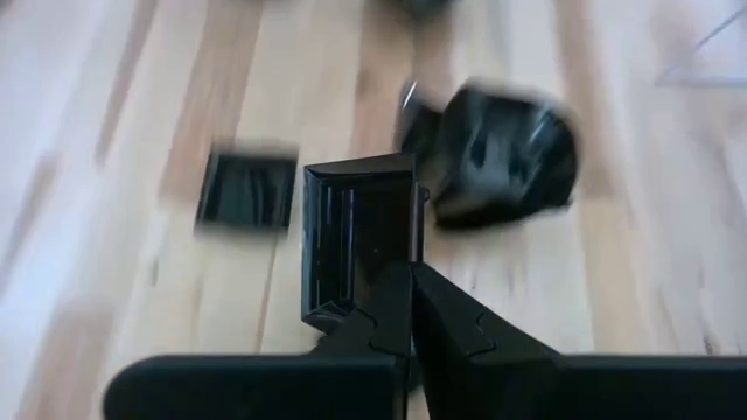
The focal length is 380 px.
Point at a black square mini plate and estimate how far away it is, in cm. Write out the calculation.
Location: (248, 184)
Endpoints: (204, 185), (291, 196)
Size in pixels = sqrt((291 - 204)^2 + (196 - 185)^2) = 88 px
Actual size: about 6.1 cm
Distance = focal length * actual size / size in pixels = 380 * 6.1 / 88 = 26.3 cm
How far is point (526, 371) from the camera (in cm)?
4.1
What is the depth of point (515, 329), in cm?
6.7
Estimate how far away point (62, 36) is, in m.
0.309
